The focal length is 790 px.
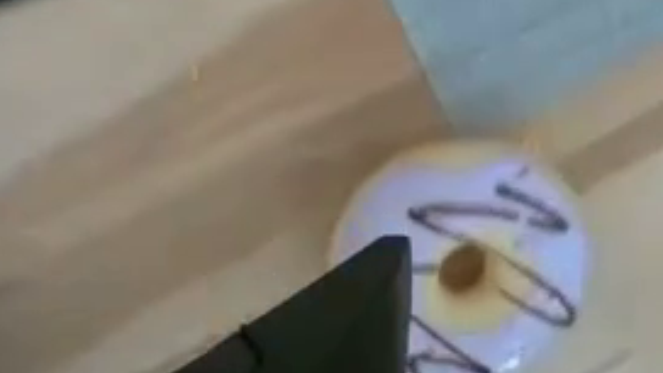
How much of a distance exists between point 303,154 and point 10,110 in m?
0.083

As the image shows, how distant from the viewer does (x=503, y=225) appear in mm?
234

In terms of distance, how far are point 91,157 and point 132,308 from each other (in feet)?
0.167

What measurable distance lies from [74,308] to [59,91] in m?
0.069

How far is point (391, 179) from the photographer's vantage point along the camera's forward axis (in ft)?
0.781

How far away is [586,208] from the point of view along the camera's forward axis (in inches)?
10.44

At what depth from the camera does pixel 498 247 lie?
0.239m

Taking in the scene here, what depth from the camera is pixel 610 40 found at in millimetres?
245

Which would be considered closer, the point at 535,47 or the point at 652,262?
the point at 535,47

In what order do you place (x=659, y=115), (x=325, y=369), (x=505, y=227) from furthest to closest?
(x=659, y=115), (x=505, y=227), (x=325, y=369)

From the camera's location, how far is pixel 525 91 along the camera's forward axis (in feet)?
0.819

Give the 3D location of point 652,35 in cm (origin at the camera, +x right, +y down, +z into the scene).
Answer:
(10.5, -5.0, 24.5)

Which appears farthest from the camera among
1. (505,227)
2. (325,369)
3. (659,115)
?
(659,115)

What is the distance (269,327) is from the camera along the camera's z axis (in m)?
0.079

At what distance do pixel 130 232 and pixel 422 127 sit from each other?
0.095 metres

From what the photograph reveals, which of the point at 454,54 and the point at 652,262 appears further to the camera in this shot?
the point at 652,262

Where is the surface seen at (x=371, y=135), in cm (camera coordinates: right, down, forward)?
(1.3, -1.6, 25.3)

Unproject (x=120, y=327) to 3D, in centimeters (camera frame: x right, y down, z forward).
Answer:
(-6.5, 4.4, 27.0)

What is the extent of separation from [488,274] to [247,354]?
0.177 metres

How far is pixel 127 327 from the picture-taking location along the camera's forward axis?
10.63 inches

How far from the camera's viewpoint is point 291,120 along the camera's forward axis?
249mm

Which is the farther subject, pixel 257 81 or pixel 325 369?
pixel 257 81

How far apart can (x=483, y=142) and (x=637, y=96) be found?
0.201 ft
